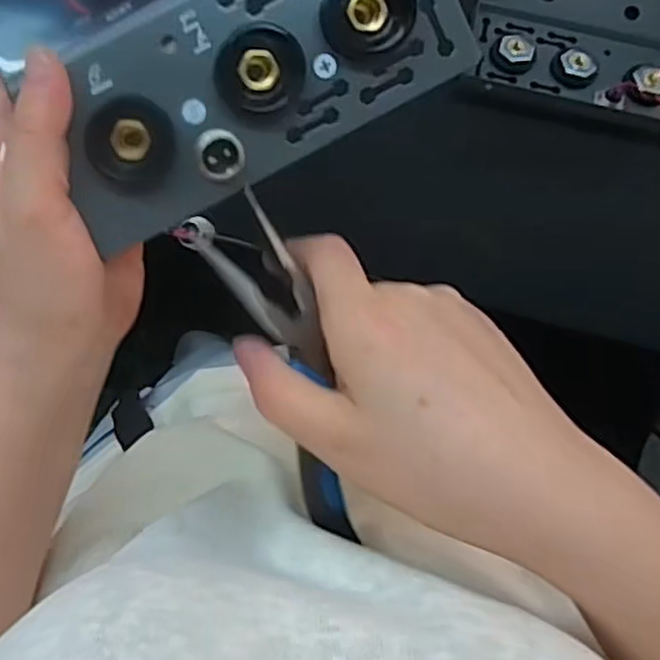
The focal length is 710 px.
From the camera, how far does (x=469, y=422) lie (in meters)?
0.235

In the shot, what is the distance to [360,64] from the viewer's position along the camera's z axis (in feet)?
0.810

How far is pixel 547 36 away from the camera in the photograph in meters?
0.518

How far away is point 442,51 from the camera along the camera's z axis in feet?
0.828

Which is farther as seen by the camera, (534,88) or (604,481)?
(534,88)

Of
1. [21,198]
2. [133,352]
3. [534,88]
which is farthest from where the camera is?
[534,88]

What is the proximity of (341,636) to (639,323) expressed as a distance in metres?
0.442

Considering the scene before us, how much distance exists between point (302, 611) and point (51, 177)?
0.159m

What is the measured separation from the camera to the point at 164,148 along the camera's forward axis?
0.239 m

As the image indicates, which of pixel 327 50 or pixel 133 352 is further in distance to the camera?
pixel 133 352

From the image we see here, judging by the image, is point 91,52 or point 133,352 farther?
point 133,352

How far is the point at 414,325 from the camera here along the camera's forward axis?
244mm

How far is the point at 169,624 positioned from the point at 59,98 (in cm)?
16.8

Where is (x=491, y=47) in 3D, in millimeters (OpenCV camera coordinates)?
(111, -203, 506)

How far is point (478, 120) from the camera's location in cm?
53.3

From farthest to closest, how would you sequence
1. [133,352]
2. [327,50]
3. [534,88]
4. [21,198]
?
1. [534,88]
2. [133,352]
3. [327,50]
4. [21,198]

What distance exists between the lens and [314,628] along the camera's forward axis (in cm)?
22.0

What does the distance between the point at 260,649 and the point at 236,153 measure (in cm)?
15.5

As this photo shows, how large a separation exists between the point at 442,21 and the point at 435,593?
0.191 m

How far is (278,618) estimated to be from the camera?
8.69 inches

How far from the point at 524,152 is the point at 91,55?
0.393 metres

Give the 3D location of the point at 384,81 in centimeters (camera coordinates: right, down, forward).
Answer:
(1.8, -9.0, 25.1)

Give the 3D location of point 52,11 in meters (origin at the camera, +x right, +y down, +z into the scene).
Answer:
(-0.098, -0.113, 0.227)
